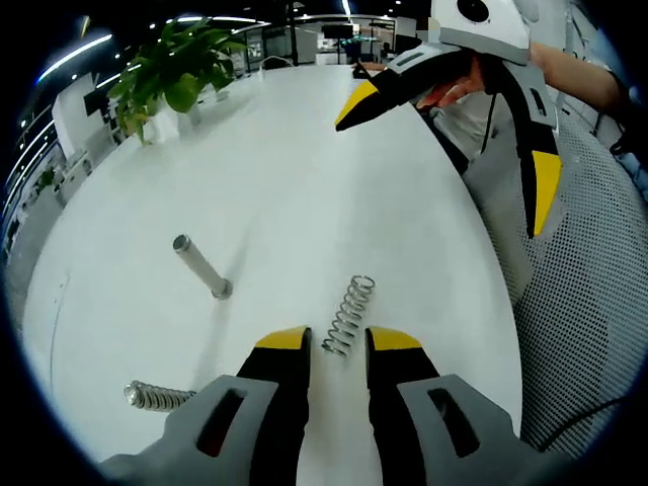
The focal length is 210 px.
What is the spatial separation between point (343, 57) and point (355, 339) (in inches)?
220.43

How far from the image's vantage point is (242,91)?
643 millimetres

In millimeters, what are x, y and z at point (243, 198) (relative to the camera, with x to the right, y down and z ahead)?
(-92, -39, 209)

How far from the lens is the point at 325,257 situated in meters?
0.16

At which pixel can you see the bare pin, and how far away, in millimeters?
[201, 264], 112 millimeters

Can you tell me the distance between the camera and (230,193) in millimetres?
215

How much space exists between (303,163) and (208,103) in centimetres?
69.0

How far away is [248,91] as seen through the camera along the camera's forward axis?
62.6cm

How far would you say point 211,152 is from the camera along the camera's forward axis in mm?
292

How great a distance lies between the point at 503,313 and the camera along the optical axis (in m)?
0.12

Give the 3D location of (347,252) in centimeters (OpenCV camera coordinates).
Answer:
(1.2, 1.2, 16.4)

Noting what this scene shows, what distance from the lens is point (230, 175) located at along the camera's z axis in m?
0.24

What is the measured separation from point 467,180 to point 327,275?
212 millimetres

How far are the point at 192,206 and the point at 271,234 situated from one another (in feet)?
0.38

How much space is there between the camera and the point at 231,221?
0.19 metres

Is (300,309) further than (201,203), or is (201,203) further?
(201,203)

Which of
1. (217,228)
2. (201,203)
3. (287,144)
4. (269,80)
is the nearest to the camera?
(217,228)

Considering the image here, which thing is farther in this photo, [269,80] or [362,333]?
[269,80]
